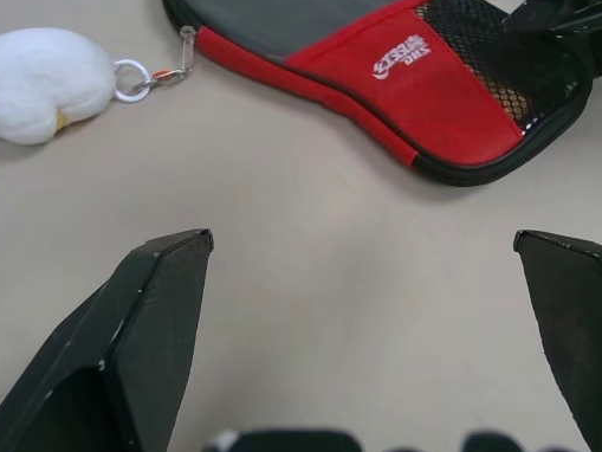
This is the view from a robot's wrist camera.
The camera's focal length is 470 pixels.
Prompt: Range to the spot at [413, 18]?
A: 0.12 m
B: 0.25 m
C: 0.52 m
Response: B

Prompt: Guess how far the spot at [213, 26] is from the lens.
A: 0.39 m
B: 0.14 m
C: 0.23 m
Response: C

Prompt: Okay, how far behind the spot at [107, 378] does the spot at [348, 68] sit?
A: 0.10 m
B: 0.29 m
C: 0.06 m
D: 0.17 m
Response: D

